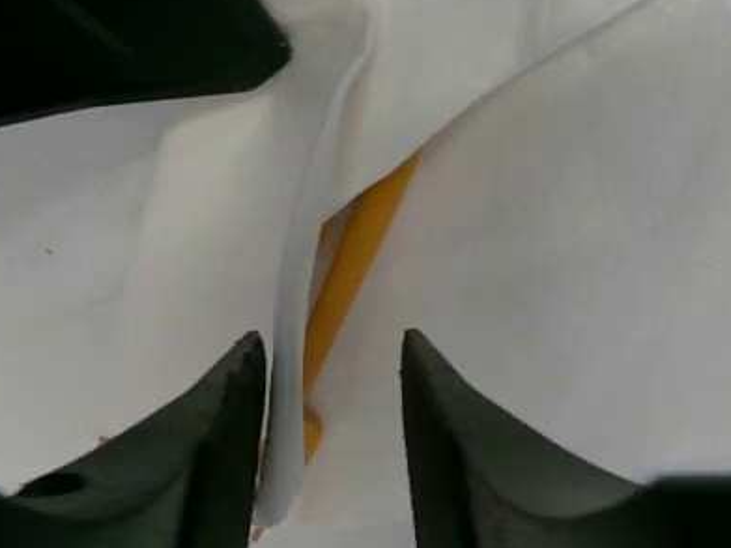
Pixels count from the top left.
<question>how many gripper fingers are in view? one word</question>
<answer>two</answer>
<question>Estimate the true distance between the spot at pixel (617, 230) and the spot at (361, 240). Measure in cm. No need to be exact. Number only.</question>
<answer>6</answer>
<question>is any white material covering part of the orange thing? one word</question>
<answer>yes</answer>
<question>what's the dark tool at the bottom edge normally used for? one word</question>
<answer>gripping</answer>
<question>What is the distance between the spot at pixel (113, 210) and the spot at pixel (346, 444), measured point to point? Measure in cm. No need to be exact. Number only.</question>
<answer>9</answer>
